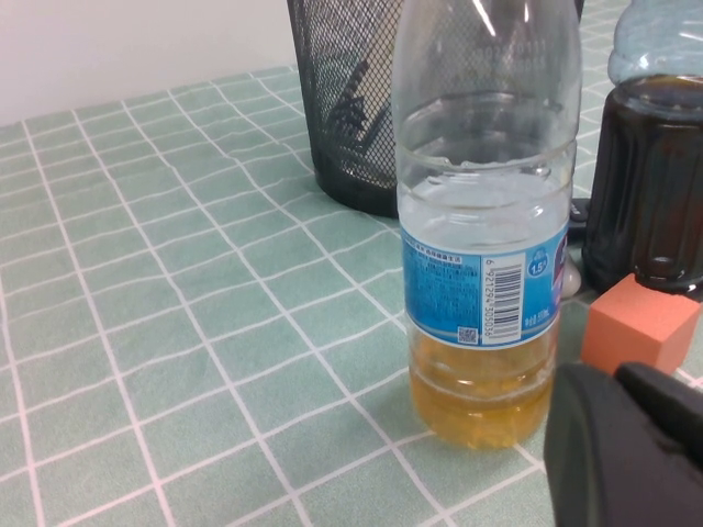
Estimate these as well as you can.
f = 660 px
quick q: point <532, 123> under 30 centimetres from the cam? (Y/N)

Y

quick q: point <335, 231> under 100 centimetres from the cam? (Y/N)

Y

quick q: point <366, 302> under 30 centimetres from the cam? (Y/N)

N

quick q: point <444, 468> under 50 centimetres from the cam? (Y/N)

Y

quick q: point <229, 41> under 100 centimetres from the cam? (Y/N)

Y

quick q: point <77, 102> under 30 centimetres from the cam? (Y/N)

N

